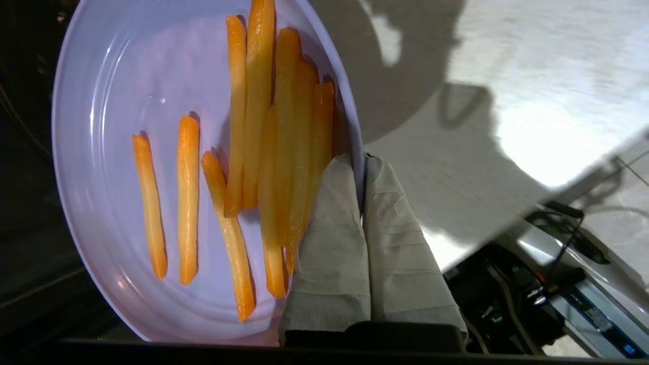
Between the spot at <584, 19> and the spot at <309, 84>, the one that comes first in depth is the spot at <309, 84>.
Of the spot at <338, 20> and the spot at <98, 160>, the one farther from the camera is the spot at <338, 20>.
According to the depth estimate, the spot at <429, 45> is 221 millimetres from the camera.
